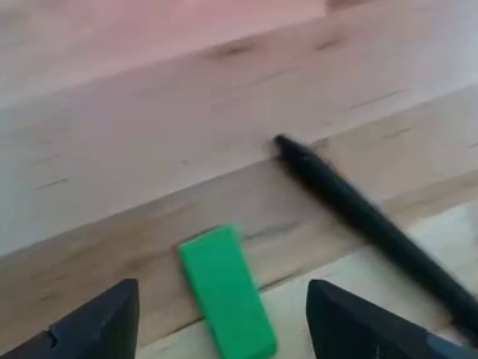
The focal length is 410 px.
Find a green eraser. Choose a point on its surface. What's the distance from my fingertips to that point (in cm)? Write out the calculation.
Where the fingertips would meet: at (231, 300), depth ≈ 11.0 cm
Green eraser: at (227, 299), depth ≈ 13.7 cm
Forward = object depth - fingertip depth = 13.7 - 11.0 = 2.7 cm
Right of the fingertips ≈ 0.1 cm
Down from the fingertips ≈ 0.4 cm
Straight-line distance = √(forward² + right² + down²) = √(2.7² + 0.1² + 0.4²) = 2.7 cm
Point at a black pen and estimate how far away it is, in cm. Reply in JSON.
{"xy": [404, 252], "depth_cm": 15.2}
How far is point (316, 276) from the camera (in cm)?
14.9
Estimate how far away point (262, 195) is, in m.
0.146
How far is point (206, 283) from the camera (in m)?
0.136
